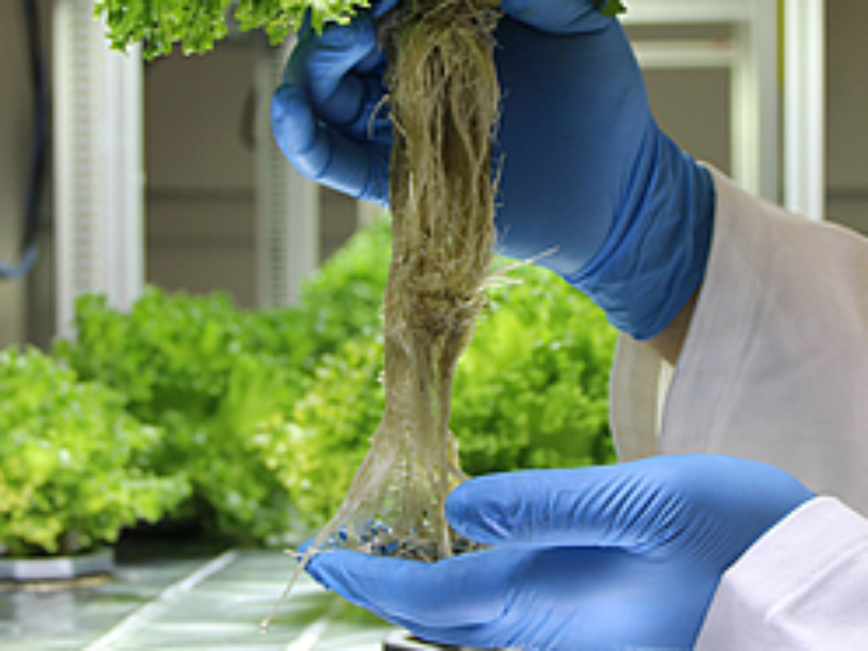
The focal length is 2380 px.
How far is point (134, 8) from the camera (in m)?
0.993
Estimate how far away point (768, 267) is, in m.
1.178
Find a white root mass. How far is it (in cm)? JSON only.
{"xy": [428, 260], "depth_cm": 102.7}
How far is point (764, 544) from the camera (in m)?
0.928
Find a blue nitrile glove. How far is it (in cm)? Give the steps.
Position in the image: (579, 558)
Endpoints: (323, 586), (810, 495)
Size in pixels = √((810 - 323)² + (586 - 495)²) = 495 px
Physical size ≈ 20.1 cm
Distance = focal length × physical size / size in pixels = 2380 × 20.1 / 495 = 96.6 cm
